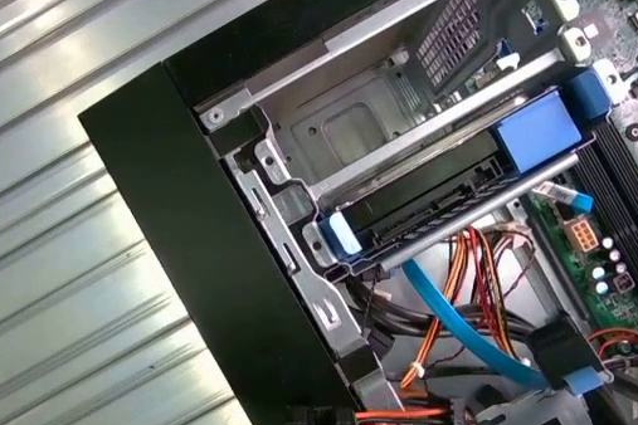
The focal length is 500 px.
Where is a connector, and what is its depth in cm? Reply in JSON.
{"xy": [582, 235], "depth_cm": 31.0}
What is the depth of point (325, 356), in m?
0.169
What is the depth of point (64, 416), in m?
0.349
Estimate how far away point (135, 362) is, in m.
0.348
